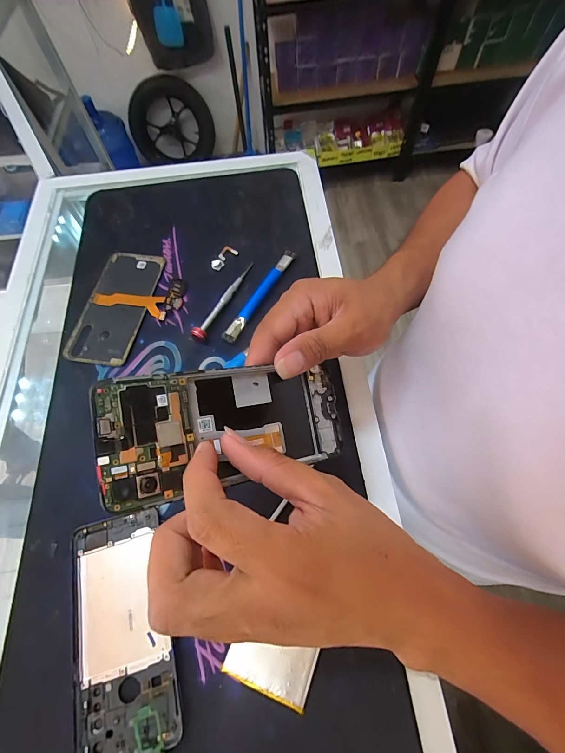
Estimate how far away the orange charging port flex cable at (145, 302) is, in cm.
38.6
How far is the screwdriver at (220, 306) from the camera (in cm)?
37.8
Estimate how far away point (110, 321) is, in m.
0.388
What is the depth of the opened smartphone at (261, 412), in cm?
20.9
